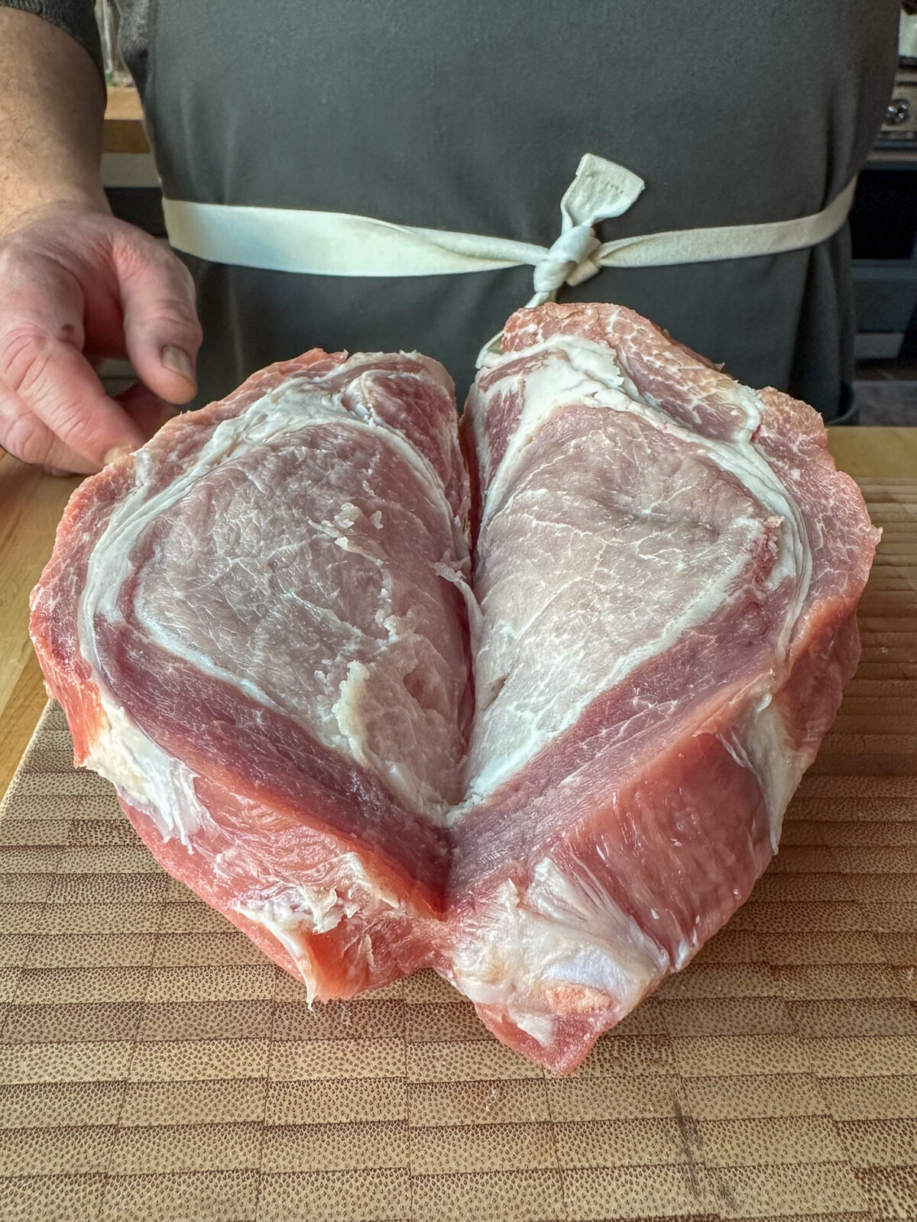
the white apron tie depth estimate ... 56.8 centimetres
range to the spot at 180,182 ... 59.4 centimetres
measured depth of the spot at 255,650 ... 36.3 centimetres
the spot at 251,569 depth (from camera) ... 38.1 centimetres
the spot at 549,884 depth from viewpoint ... 33.2 centimetres
